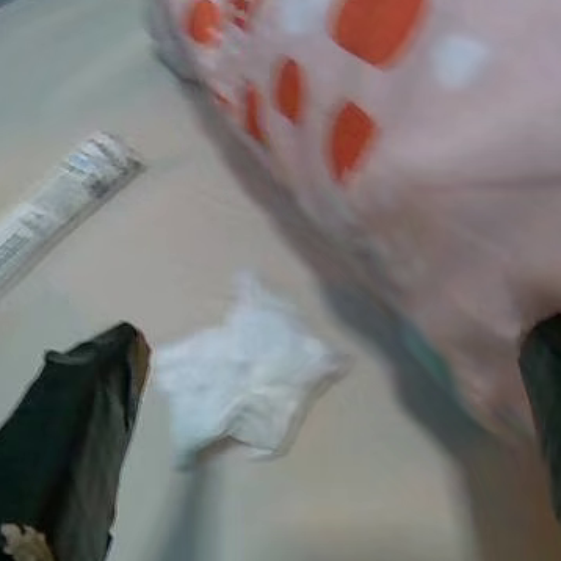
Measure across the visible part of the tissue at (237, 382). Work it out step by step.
Actual span ~ 5.4 cm
Edges: (174, 444), (301, 321)
Span in the image = sqrt((301 - 174)**2 + (444 - 321)**2) = 177 px
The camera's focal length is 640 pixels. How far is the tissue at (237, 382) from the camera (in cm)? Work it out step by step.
Distance = focal length * actual span / span in the image = 640 * 5.4 / 177 = 19.5 cm
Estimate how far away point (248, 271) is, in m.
0.236
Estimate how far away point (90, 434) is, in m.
0.079
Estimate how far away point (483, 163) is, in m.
0.102
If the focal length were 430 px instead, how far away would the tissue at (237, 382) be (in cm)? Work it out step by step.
Distance = focal length * actual span / span in the image = 430 * 5.4 / 177 = 13.1 cm
